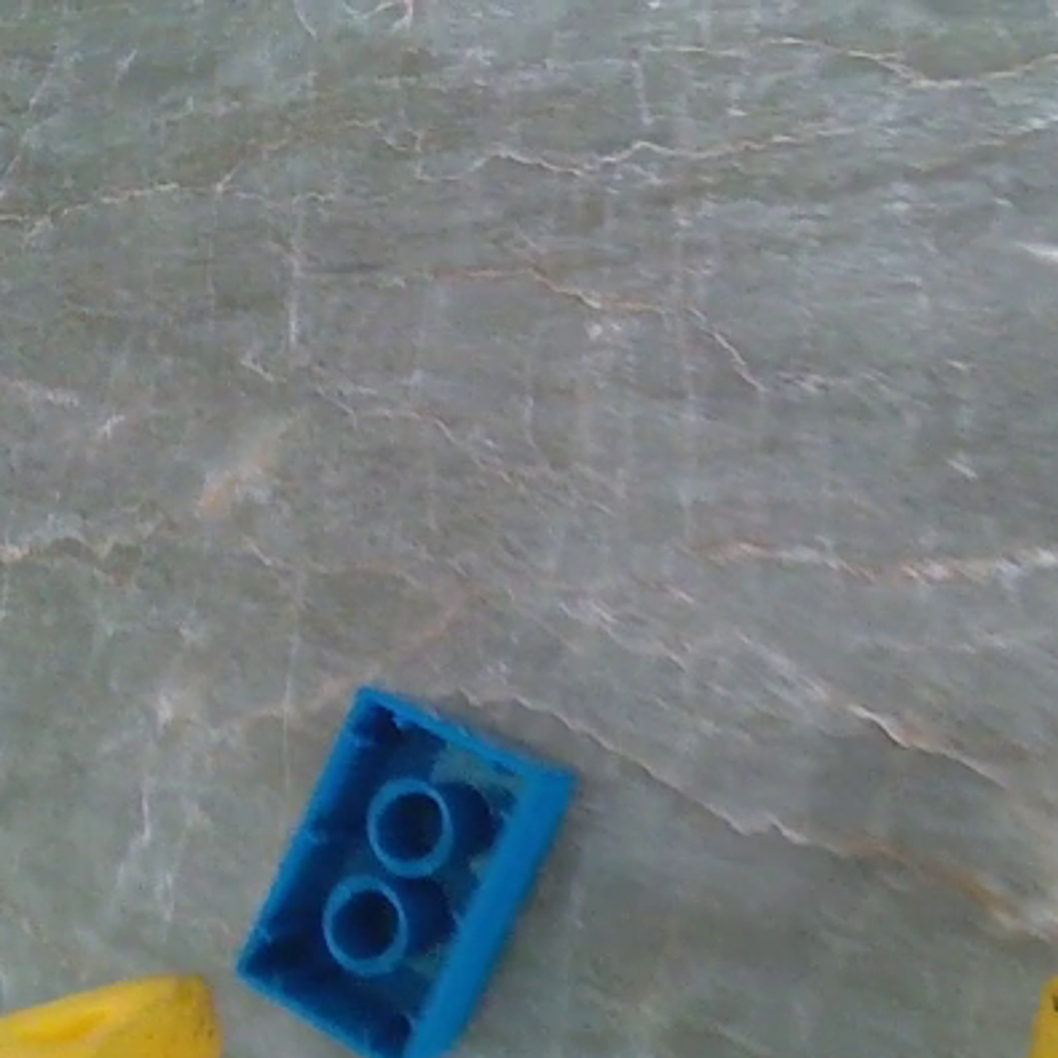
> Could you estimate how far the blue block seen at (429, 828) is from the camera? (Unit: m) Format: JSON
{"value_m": 0.161}
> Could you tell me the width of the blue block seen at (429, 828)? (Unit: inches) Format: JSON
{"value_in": 1.4}
